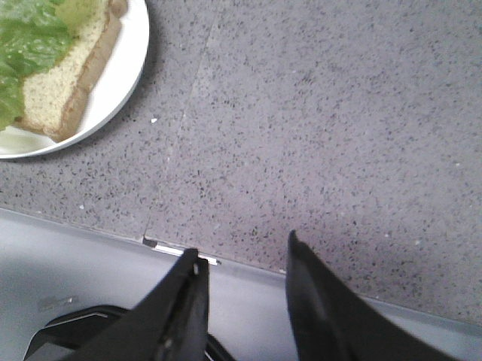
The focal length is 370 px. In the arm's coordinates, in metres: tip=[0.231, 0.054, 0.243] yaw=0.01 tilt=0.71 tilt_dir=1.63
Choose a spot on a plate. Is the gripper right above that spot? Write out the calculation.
Plate: pixel (116, 84)
Going straight down, the gripper lands at: (255, 291)
Gap right in the picture ≈ -0.098 m
Gap up in the picture ≈ 0.145 m
Picture right, in the arm's axes = (cos(yaw), sin(yaw)) = (cos(0.01), sin(0.01)) = (1.000, 0.010)
Picture up, in the arm's axes = (-sin(yaw), cos(yaw)) = (-0.010, 1.000)
Move = gap right × picture right + gap up × picture up = -0.098 × (1.000, 0.010) + 0.145 × (-0.010, 1.000) = (-0.099, 0.144) m
Target = tip + move = (0.231, 0.054) + (-0.099, 0.144) = (0.132, 0.198) m
Distance to move = √((-0.099)² + 0.144²) = 0.175 m
Lined up (within 0.02 m)? 0.175 ≥ 0.02, so no
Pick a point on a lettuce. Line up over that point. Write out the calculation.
Lettuce: pixel (35, 39)
Going straight down, the gripper lands at: (255, 291)
Gap right in the picture ≈ -0.145 m
Gap up in the picture ≈ 0.164 m
Picture right, in the arm's axes = (cos(yaw), sin(yaw)) = (cos(0.01), sin(0.01)) = (1.000, 0.010)
Picture up, in the arm's axes = (-sin(yaw), cos(yaw)) = (-0.010, 1.000)
Move = gap right × picture right + gap up × picture up = -0.145 × (1.000, 0.010) + 0.164 × (-0.010, 1.000) = (-0.147, 0.163) m
Target = tip + move = (0.231, 0.054) + (-0.147, 0.163) = (0.084, 0.217) m
Distance to move = √((-0.147)² + 0.163²) = 0.219 m
Already lined up (within 0.02 m)? 0.219 ≥ 0.02, so no
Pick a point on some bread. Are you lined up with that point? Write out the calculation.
Bread: pixel (56, 94)
Going straight down, the gripper lands at: (255, 291)
Gap right in the picture ≈ -0.135 m
Gap up in the picture ≈ 0.131 m
Picture right, in the arm's axes = (cos(yaw), sin(yaw)) = (cos(0.01), sin(0.01)) = (1.000, 0.010)
Picture up, in the arm's axes = (-sin(yaw), cos(yaw)) = (-0.010, 1.000)
Move = gap right × picture right + gap up × picture up = -0.135 × (1.000, 0.010) + 0.131 × (-0.010, 1.000) = (-0.136, 0.130) m
Target = tip + move = (0.231, 0.054) + (-0.136, 0.130) = (0.095, 0.184) m
Distance to move = √((-0.136)² + 0.130²) = 0.188 m
Lined up (within 0.02 m)? 0.188 ≥ 0.02, so no
